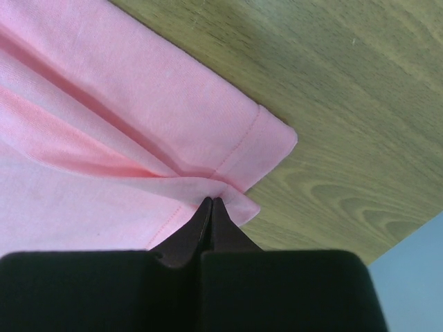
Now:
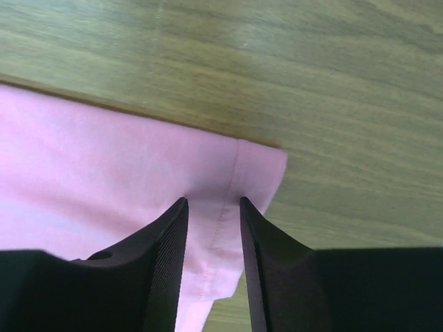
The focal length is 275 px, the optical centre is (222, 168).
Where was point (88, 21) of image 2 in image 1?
out of view
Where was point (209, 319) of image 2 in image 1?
hidden
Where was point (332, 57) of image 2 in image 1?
out of view
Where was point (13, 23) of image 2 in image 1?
out of view
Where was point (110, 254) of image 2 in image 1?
on the gripper
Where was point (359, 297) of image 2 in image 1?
on the gripper
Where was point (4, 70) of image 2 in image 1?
out of view
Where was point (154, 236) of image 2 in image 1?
on the gripper
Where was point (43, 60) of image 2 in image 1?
out of view
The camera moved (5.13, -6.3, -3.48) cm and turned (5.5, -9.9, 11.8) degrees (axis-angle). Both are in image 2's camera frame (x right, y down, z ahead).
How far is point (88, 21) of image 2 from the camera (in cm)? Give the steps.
Same point in image 1: out of view, so can't triangulate
Depth ≈ 11.1 cm
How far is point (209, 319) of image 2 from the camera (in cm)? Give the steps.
Same point in image 1: hidden, so can't triangulate
Depth ≈ 21.2 cm
